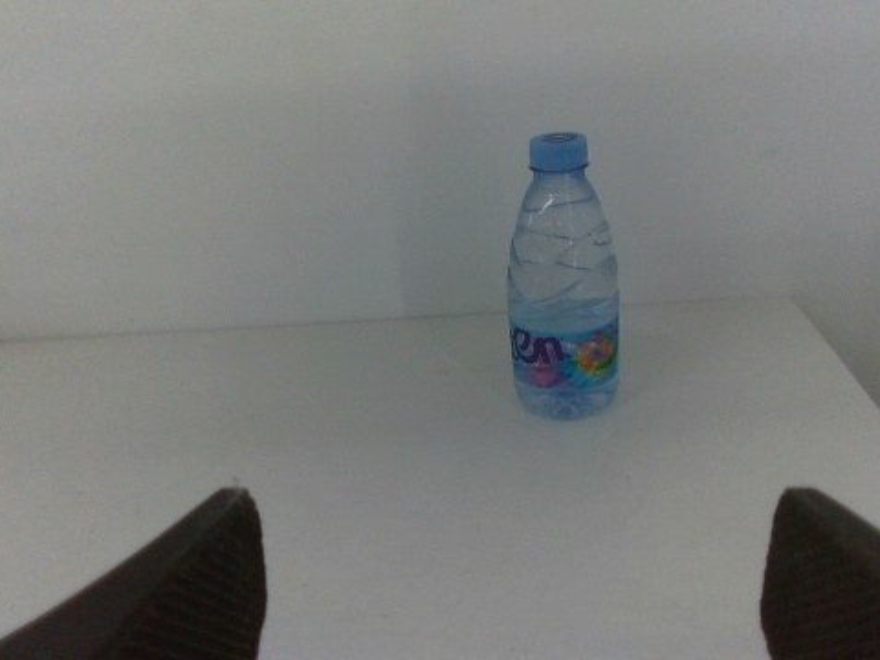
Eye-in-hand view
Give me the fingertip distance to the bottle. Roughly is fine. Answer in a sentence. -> The fingertips are 14 inches from the bottle.
